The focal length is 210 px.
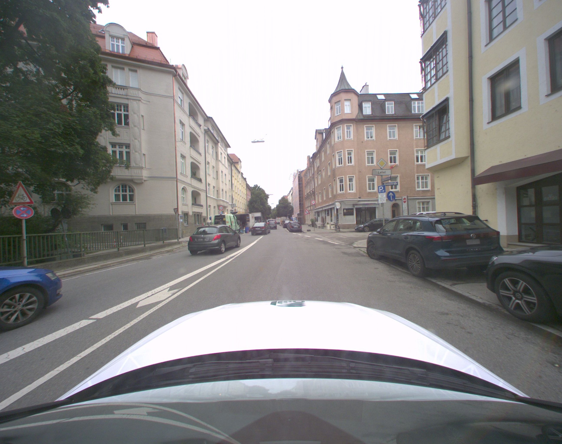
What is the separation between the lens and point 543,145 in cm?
696

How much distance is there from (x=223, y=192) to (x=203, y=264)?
35.8 meters

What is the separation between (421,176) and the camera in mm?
27795

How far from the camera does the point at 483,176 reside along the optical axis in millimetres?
8193

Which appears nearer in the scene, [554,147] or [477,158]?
[554,147]

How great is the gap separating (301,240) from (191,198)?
18.0 m

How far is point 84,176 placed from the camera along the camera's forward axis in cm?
1076

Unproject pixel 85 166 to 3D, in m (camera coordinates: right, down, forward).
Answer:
(-9.94, -2.67, 10.47)

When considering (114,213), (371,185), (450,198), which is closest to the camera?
(450,198)

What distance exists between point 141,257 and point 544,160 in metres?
16.1

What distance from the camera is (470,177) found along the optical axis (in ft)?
31.7

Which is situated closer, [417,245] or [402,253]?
[417,245]

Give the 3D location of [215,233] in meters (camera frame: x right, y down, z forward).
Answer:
(-3.36, 0.62, 10.12)

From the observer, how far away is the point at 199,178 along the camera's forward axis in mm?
30324

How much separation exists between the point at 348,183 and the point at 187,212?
2054 cm

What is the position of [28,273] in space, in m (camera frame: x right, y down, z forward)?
(-4.25, 0.86, 3.48)

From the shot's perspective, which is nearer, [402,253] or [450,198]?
[402,253]

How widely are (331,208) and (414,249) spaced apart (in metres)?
28.6

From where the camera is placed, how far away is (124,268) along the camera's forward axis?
7952 millimetres

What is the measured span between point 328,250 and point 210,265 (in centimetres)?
578

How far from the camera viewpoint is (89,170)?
1126cm

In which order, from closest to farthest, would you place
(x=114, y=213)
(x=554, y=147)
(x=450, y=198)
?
(x=554, y=147) → (x=450, y=198) → (x=114, y=213)

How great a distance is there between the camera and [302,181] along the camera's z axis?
65764mm
